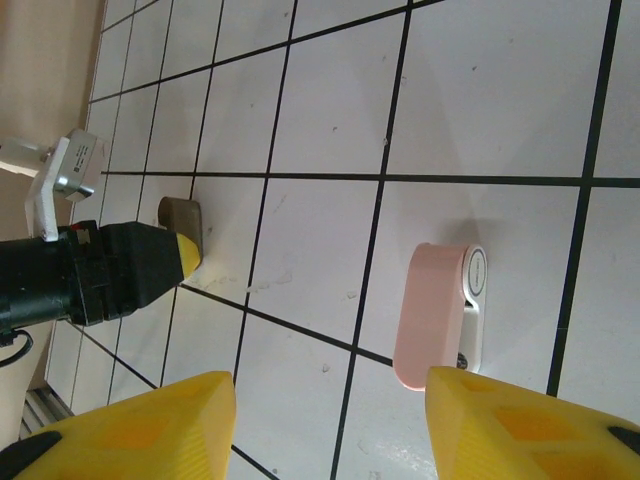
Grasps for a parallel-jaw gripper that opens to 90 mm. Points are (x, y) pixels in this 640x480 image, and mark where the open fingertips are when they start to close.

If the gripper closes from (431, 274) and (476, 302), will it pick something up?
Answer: No

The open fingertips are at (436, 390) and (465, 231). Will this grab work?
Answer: Yes

